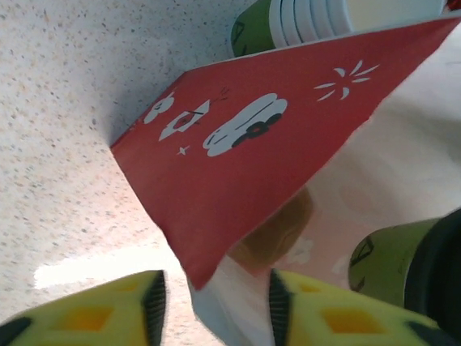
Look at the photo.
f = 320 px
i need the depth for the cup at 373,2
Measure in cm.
18.9

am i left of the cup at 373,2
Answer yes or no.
Yes

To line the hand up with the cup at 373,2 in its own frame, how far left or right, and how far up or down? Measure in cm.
right 9.3 and up 7.7

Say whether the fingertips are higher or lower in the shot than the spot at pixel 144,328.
Higher

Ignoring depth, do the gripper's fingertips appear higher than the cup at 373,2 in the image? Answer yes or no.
No

